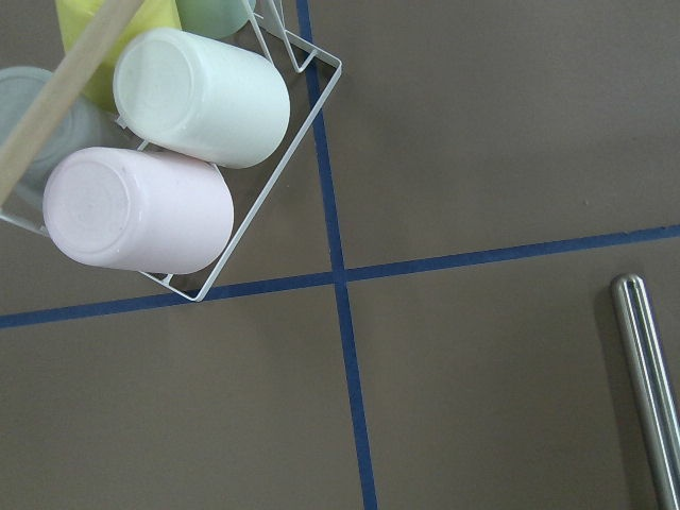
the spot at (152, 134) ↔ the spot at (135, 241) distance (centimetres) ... 5.7
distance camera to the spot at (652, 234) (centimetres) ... 39.8
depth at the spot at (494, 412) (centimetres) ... 37.8
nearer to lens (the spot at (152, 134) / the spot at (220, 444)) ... spot at (152, 134)
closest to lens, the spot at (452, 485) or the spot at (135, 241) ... spot at (135, 241)
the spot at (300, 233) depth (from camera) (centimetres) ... 39.7
